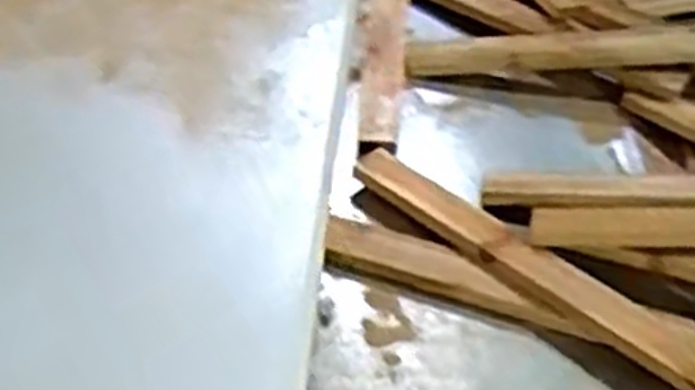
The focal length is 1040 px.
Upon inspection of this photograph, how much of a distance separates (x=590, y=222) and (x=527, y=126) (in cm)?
21.4

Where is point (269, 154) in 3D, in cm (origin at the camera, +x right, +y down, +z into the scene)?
(-5.8, -3.0, 77.6)

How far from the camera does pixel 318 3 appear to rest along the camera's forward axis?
2.986ft

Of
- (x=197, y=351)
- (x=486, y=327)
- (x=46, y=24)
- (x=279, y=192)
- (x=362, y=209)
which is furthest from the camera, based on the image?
(x=362, y=209)

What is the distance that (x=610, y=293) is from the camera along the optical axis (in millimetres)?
1007

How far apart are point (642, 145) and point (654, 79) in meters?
0.097

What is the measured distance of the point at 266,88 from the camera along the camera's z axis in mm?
823

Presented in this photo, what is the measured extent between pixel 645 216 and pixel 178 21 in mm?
500

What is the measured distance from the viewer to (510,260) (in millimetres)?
1017

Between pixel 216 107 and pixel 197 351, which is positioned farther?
pixel 216 107

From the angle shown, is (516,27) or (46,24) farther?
(516,27)

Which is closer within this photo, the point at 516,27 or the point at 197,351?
the point at 197,351

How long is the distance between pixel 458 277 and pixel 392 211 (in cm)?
11.0

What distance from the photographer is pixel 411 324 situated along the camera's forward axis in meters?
0.974

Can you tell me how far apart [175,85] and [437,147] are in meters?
0.438

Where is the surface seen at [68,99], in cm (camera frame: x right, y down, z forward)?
(-21.0, -7.2, 79.4)

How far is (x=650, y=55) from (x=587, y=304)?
0.407 meters

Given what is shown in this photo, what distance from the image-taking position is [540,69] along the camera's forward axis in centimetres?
125.8

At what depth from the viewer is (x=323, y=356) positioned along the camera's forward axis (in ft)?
3.130

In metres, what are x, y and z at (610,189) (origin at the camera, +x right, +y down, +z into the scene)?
(0.277, -0.006, 1.076)

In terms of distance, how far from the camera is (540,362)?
0.959 meters

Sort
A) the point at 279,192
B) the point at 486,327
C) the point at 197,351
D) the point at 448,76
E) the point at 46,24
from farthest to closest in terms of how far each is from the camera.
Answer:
the point at 448,76 > the point at 486,327 > the point at 46,24 > the point at 279,192 > the point at 197,351

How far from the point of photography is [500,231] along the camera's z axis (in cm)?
103.7
